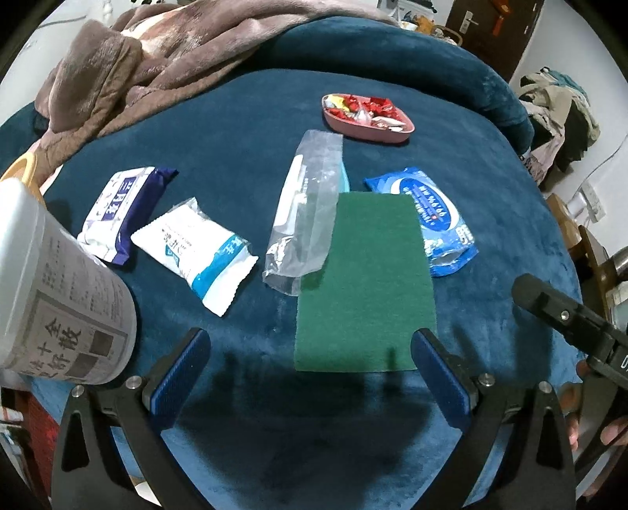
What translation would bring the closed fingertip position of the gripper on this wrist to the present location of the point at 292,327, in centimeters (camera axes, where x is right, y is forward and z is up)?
(-1.4, 3.5, -1.2)

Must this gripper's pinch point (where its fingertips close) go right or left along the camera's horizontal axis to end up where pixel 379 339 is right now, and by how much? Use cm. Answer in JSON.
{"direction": "right", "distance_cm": 4.4}

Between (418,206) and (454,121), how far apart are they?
0.413 meters

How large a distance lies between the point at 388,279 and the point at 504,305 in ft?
0.502

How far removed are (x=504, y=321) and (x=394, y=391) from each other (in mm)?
144

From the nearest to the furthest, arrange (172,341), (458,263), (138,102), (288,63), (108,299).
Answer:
(108,299)
(172,341)
(458,263)
(138,102)
(288,63)

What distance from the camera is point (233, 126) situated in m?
0.295

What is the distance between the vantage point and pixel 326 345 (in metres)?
0.152

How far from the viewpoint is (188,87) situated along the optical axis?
34.5 centimetres

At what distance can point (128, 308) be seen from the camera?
0.467ft

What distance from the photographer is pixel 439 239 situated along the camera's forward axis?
0.186 m

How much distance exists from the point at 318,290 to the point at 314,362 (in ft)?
0.162

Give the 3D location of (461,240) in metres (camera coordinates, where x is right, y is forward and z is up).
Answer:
(0.132, 0.184, 0.018)

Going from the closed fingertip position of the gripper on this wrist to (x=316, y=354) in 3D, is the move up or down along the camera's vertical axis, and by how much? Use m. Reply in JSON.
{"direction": "down", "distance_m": 0.027}

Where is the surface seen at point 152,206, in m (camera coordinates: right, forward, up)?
(-0.167, 0.206, 0.056)

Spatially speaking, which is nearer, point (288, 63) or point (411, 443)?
point (411, 443)

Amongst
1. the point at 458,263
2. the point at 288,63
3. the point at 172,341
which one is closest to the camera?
the point at 172,341

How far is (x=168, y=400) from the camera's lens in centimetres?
6.3

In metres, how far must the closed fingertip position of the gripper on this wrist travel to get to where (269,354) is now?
0.048

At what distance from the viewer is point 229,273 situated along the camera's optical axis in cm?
15.9

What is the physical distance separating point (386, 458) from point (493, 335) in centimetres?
14.8

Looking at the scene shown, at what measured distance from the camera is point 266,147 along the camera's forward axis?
10.67 inches

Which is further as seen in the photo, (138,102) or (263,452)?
(138,102)

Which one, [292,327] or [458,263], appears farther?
[458,263]

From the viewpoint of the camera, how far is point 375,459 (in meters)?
0.121

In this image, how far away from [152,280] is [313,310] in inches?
5.46

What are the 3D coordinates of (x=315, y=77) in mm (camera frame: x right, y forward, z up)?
(7, 433, 418)
